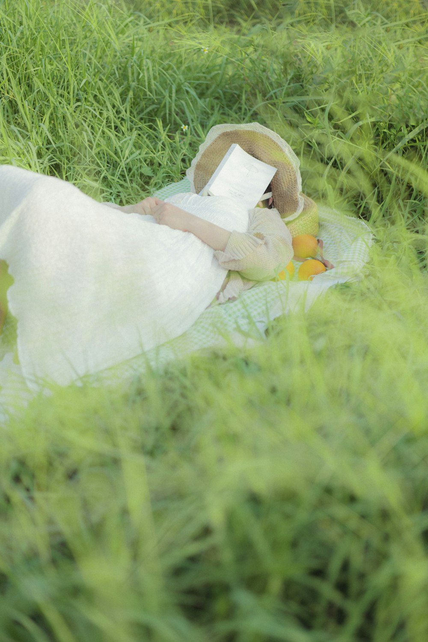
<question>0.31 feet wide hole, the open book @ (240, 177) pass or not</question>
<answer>no</answer>
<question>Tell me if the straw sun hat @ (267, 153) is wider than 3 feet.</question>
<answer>no</answer>
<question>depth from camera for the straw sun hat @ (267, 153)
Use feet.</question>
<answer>Maybe 7.6 feet.</answer>
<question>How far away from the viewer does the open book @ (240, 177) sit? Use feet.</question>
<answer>Roughly 7.6 feet.</answer>
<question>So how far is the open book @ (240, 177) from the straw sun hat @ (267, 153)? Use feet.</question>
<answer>Close to 0.3 feet.</answer>
